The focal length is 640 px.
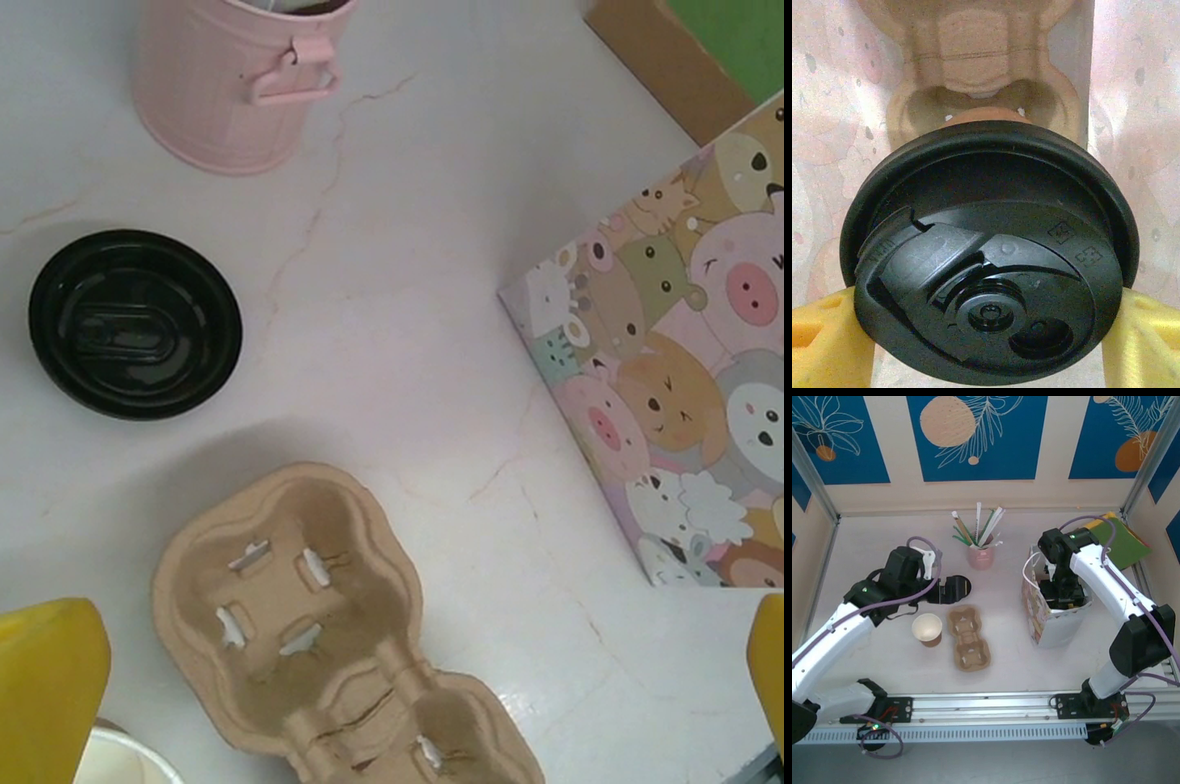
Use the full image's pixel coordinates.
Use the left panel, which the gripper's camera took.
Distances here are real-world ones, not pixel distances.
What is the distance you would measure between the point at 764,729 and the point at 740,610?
0.07 metres

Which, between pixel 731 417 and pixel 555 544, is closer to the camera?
pixel 731 417

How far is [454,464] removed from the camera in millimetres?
362

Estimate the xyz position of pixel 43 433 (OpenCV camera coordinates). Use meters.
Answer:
(-0.153, 0.018, 0.287)

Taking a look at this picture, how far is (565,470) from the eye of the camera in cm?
39.0

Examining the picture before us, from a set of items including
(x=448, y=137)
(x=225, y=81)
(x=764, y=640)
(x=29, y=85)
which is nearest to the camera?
(x=764, y=640)

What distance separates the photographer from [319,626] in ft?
1.01

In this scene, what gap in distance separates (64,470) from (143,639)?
0.08m

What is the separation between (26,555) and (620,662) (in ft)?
1.04

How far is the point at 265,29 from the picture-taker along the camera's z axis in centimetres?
25.8

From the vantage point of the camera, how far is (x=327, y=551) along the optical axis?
0.31 meters

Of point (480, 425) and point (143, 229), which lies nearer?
point (143, 229)

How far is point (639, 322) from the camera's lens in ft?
1.03

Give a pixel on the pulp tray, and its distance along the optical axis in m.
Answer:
(333,637), 0.299 m

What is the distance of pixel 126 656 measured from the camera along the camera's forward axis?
278 millimetres

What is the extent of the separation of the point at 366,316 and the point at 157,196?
125 mm

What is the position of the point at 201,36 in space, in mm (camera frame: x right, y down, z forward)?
(-79, -148, 268)

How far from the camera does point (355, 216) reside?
377 mm
